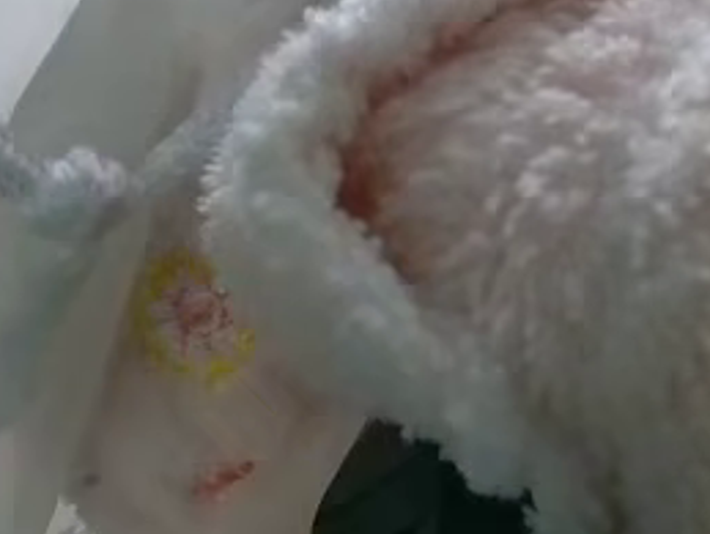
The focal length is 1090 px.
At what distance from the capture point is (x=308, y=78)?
0.213 feet

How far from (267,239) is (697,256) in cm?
2.5

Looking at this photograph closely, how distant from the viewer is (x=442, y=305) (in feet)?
0.213

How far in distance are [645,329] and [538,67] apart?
1.7cm

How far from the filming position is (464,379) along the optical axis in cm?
6.3

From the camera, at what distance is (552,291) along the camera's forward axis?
6.0 centimetres

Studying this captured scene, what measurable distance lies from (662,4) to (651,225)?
0.059ft

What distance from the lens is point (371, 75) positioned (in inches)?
2.57

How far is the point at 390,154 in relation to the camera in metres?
0.066

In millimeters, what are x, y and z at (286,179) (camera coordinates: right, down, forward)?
(-4, -5, 65)

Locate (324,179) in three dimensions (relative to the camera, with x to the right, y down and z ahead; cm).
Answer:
(-0.2, -0.5, 6.5)

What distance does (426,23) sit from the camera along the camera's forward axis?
6.5 centimetres

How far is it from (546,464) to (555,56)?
0.024 m

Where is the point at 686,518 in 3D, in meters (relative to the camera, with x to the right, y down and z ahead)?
(0.018, 0.014, 0.059)

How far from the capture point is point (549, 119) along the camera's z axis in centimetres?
6.2

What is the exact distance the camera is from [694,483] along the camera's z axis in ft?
0.191
